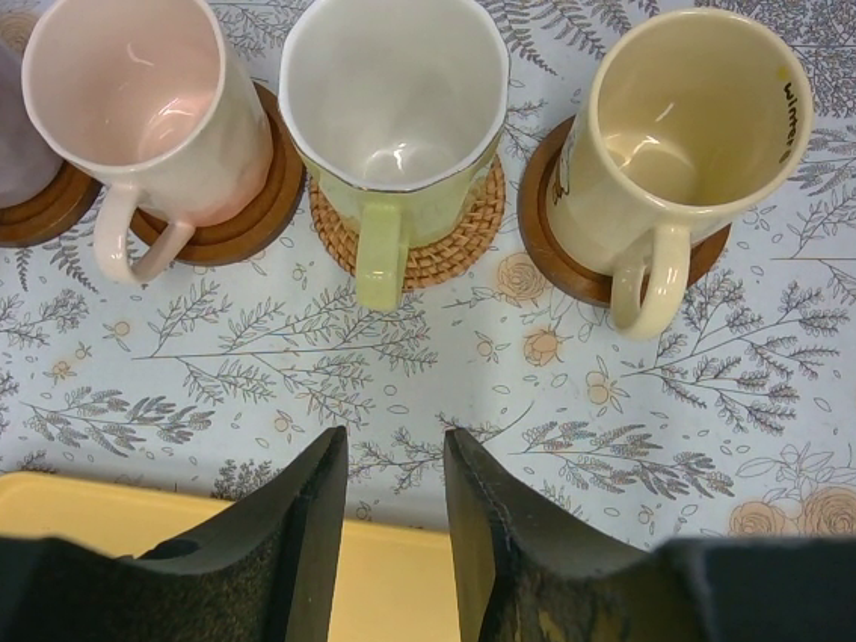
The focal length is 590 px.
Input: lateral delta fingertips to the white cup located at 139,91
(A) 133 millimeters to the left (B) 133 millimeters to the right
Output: (A)
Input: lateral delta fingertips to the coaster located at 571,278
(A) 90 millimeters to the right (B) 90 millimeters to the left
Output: (A)
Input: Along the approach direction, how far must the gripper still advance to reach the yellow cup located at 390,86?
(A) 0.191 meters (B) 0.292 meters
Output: (A)
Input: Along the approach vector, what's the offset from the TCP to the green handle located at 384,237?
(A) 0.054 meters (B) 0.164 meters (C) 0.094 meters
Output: (C)
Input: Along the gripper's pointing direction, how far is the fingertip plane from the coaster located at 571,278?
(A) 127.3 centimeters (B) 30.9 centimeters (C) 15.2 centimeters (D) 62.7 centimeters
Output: (C)
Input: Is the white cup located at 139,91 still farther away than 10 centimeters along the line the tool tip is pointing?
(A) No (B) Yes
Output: (B)
